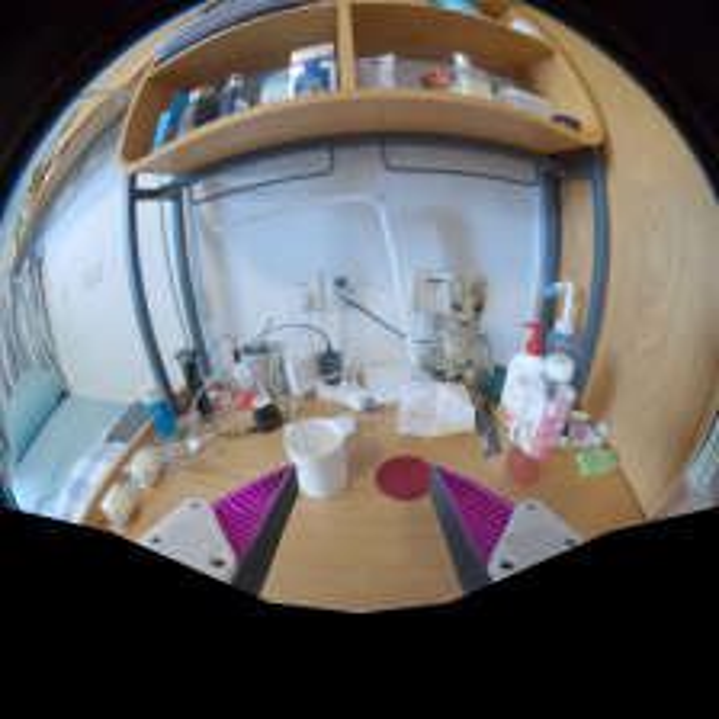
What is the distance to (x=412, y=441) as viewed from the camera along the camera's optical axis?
444 mm

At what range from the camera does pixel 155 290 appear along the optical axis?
598 mm

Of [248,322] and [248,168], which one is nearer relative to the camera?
[248,168]

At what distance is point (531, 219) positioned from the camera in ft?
1.579

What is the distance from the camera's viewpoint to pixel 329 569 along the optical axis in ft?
0.823

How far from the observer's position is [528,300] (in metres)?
0.562

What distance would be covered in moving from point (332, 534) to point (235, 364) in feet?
1.492

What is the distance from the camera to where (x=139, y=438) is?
1.312 ft

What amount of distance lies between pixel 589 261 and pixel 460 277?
285 mm

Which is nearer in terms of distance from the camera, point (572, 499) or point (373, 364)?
point (572, 499)

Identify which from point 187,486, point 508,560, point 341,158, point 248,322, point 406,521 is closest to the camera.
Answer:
point 508,560

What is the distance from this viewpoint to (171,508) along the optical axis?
0.310m

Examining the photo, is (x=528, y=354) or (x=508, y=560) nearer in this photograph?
(x=508, y=560)

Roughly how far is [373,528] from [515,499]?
0.198 metres

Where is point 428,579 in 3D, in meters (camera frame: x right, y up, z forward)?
(0.075, -0.245, 0.230)

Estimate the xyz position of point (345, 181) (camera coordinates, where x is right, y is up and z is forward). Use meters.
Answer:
(-0.031, 0.356, 0.484)

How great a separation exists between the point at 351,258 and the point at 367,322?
0.470ft

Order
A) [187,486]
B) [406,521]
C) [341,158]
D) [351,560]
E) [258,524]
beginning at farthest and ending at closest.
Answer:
[341,158], [187,486], [406,521], [351,560], [258,524]

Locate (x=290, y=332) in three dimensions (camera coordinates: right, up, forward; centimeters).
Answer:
(-15.9, 5.9, 62.3)

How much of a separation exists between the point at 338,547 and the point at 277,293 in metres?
0.506

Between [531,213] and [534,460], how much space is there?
512mm

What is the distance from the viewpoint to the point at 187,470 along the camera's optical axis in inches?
15.31

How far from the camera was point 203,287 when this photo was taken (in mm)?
588
